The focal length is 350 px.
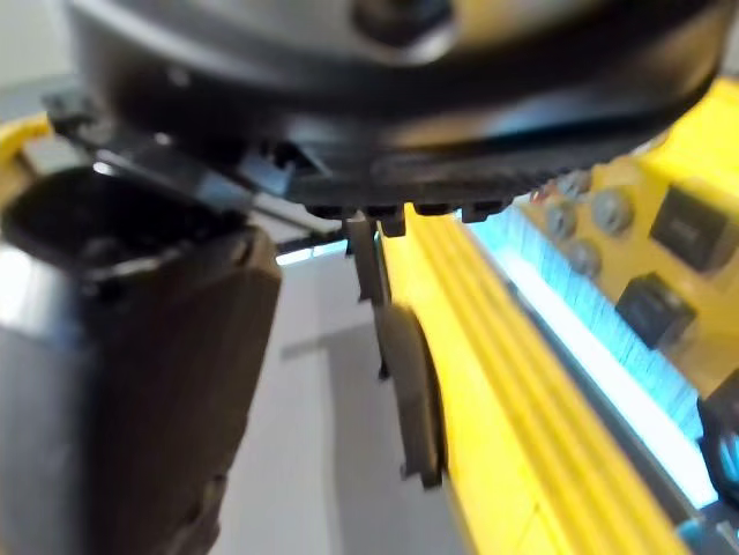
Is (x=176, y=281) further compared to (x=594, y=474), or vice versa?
(x=594, y=474)

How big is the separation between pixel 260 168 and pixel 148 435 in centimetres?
4.7

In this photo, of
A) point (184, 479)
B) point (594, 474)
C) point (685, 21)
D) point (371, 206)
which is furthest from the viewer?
point (594, 474)

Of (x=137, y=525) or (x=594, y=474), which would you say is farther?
(x=594, y=474)

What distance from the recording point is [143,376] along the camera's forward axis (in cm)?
5.1

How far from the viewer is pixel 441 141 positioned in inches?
2.10

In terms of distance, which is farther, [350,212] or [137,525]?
[350,212]

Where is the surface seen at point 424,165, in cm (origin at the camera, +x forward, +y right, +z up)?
(5.8, 0.8, 2.0)

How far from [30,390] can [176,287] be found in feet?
0.072

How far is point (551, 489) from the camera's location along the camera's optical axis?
14.1 cm

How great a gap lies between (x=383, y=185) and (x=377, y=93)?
0.020 m

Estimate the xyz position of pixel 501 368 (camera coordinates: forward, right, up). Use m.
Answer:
(0.173, 0.062, -0.042)

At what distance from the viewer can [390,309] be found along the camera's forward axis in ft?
0.954

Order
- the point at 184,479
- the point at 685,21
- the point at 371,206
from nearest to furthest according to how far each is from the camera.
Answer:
the point at 685,21 → the point at 184,479 → the point at 371,206

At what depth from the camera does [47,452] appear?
0.154 ft

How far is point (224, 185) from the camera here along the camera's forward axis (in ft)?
0.202

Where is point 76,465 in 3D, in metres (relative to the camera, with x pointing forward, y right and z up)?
(0.048, -0.042, -0.025)

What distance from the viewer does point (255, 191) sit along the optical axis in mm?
66

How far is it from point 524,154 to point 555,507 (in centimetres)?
14.4

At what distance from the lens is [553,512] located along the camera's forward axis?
13.8 centimetres

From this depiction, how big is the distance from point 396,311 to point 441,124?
243mm

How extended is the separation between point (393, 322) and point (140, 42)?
25.8cm

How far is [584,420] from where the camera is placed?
0.157 m
